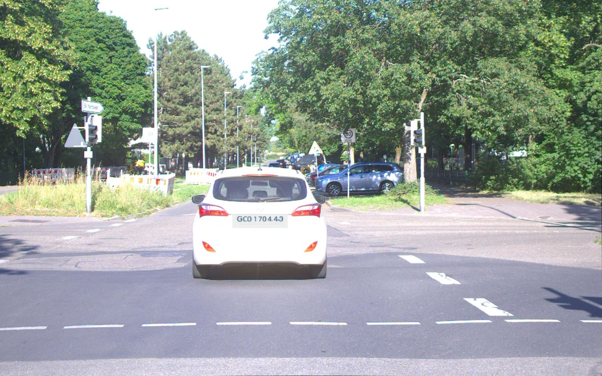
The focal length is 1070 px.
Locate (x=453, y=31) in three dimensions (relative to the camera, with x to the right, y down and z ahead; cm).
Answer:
(568, -559, 3944)

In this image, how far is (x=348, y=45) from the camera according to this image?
1585 inches

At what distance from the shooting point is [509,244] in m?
21.0

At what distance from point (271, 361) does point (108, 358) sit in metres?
1.32

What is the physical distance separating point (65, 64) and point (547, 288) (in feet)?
189

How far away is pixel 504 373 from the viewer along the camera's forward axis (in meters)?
8.08

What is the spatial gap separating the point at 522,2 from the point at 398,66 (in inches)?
279

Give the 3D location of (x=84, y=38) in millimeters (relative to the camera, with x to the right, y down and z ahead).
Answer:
(-15961, -10788, 79901)

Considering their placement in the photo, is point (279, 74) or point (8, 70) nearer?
point (279, 74)

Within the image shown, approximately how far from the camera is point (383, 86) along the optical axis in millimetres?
38870

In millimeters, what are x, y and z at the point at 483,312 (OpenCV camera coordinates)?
(1921, 1332, 11199)

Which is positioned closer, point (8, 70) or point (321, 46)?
point (321, 46)

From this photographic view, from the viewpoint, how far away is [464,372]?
811cm

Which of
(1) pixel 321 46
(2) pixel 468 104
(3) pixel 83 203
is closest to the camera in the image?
(3) pixel 83 203

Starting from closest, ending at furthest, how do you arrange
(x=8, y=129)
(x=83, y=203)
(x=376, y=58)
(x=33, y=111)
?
(x=83, y=203), (x=376, y=58), (x=33, y=111), (x=8, y=129)

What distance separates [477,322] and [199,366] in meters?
3.44

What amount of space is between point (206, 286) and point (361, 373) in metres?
5.94

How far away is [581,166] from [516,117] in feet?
21.8

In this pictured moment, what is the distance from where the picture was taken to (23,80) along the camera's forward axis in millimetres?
63413

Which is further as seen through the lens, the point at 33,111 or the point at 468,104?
the point at 33,111

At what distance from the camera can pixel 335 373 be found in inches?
314

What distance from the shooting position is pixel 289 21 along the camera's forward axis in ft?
132

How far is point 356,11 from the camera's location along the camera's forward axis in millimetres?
39481
